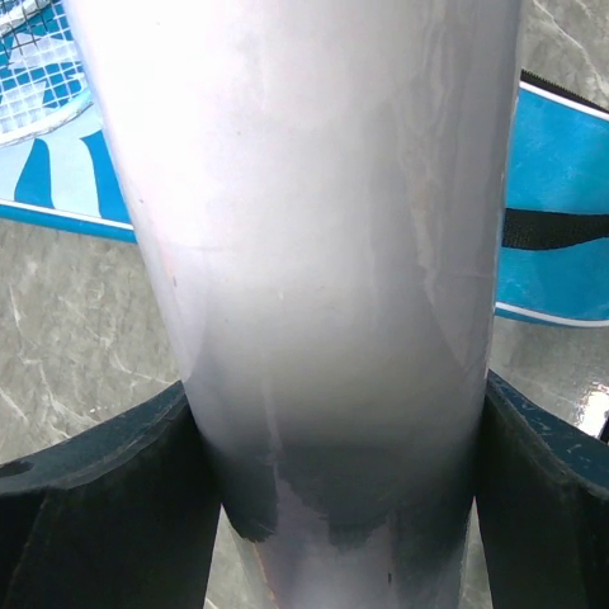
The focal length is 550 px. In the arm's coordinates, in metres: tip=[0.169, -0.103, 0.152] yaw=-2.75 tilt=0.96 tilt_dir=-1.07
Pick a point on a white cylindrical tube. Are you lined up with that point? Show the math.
White cylindrical tube: pixel (308, 114)
Spot straight below the gripper: (354, 372)
Gap right in the picture ≈ 0.014 m (as if seen from straight overhead; perspective puts the point's pixel left of the landing spot)
Gap up in the picture ≈ 0.032 m
Picture right, in the arm's axes = (cos(yaw), sin(yaw)) = (cos(-2.75), sin(-2.75)) = (-0.924, -0.382)
Picture up, in the arm's axes = (-sin(yaw), cos(yaw)) = (0.382, -0.924)
Move = gap right × picture right + gap up × picture up = 0.014 × (-0.924, -0.382) + 0.032 × (0.382, -0.924) = (-0.001, -0.035) m
Target = tip + move = (0.169, -0.103) + (-0.001, -0.035) = (0.168, -0.138) m
Distance to move = √((-0.001)² + (-0.035)²) = 0.035 m
Lined up (within 0.02 m)? 0.035 ≥ 0.02, so no
